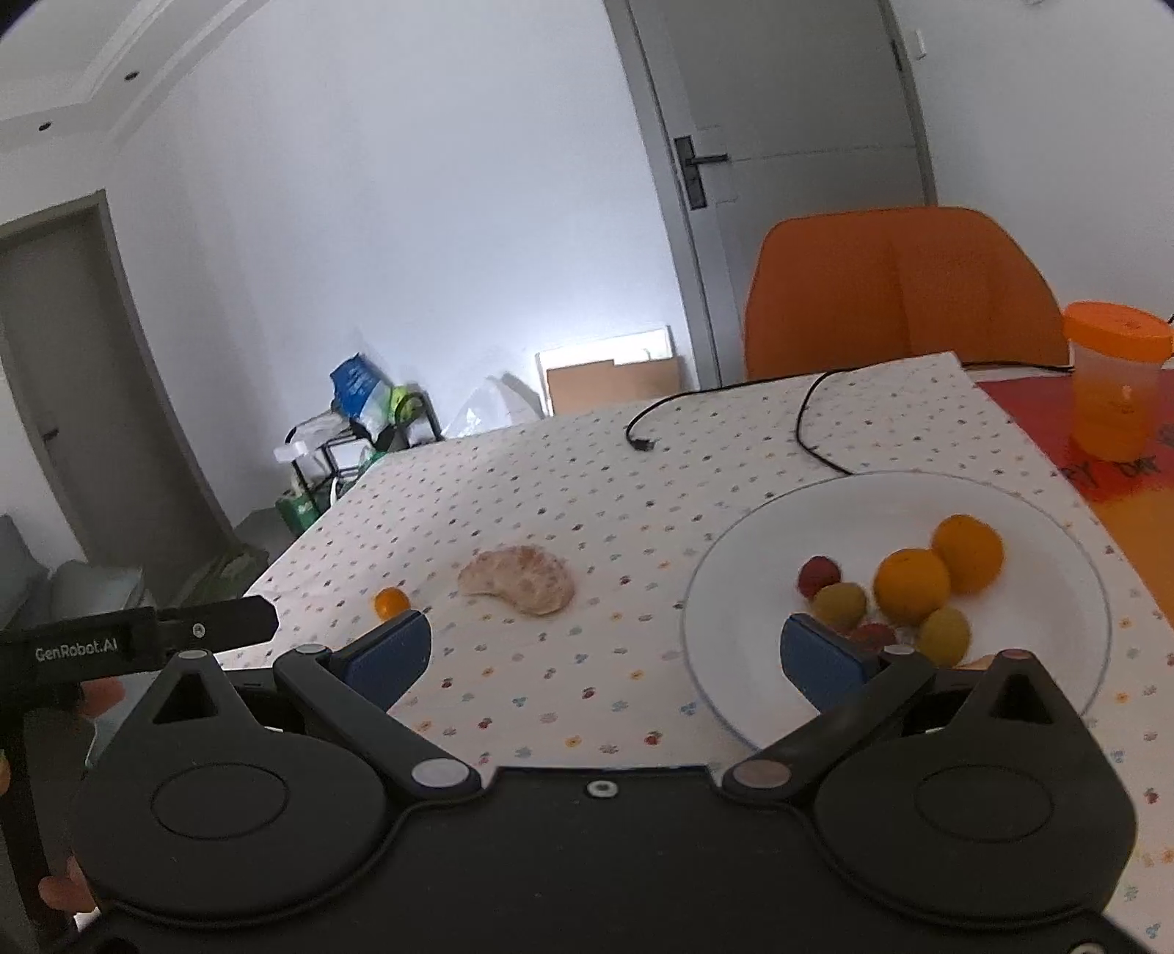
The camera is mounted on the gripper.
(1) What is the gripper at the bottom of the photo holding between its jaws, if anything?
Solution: The gripper's jaws are open and not holding anything.
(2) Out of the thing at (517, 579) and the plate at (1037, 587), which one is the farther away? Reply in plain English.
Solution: The thing at (517, 579), it's more distant.
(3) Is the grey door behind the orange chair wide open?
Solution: No, it is closed.
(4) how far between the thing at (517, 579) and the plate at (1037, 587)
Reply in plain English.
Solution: About 30.9 cm apart.
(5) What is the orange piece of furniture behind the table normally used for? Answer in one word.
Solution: Sitting
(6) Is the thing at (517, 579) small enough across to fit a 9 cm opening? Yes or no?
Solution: yes
